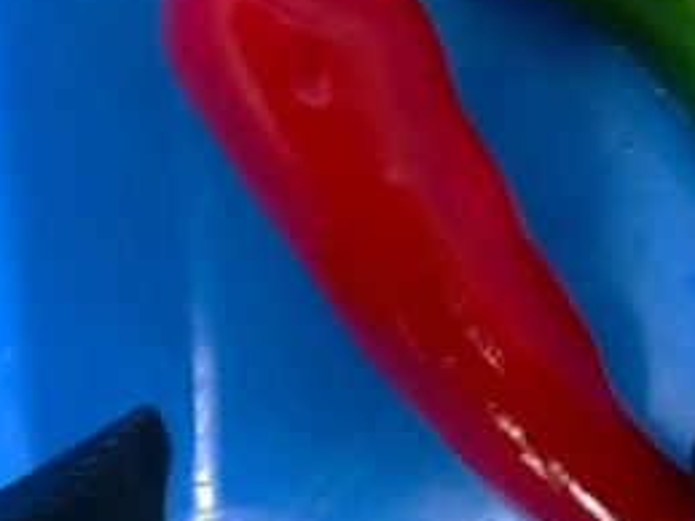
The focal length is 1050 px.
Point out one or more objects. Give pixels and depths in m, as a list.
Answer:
- red chili (406, 226): 0.138 m

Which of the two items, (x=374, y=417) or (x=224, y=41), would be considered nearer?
(x=224, y=41)

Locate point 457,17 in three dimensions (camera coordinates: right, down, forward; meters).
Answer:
(0.016, -0.036, 0.158)

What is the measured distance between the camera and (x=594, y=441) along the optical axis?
14.5 cm

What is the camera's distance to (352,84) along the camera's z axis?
0.442ft

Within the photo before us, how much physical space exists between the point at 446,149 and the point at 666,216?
0.145 feet

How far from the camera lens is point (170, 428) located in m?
0.17

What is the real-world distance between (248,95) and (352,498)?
0.07 metres

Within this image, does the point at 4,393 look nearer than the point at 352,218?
No

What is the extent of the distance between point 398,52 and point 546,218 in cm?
4.1

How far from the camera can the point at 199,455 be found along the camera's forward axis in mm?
166

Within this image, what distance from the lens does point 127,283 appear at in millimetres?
161

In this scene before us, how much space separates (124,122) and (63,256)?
0.02 meters

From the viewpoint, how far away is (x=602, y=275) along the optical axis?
0.16 meters

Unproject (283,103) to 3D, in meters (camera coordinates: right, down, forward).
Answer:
(-0.008, -0.019, 0.135)

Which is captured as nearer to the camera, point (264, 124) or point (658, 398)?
point (264, 124)

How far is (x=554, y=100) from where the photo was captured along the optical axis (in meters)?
0.16

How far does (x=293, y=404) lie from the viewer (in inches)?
6.48
